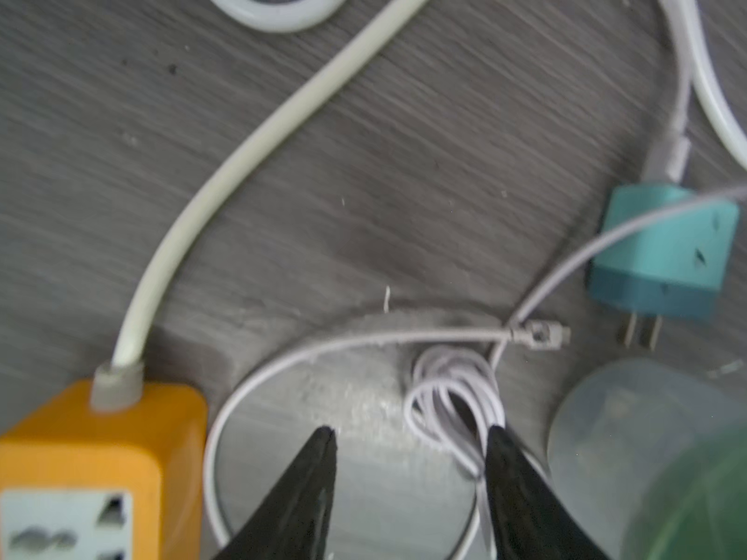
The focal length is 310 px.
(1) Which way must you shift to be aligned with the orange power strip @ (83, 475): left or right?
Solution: Left.
